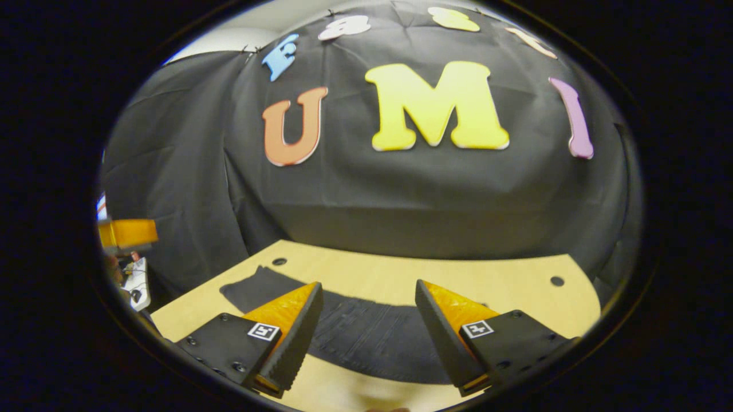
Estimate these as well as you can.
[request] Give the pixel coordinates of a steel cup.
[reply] no steel cup visible
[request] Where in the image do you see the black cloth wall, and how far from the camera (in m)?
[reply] (401, 206), 0.53 meters
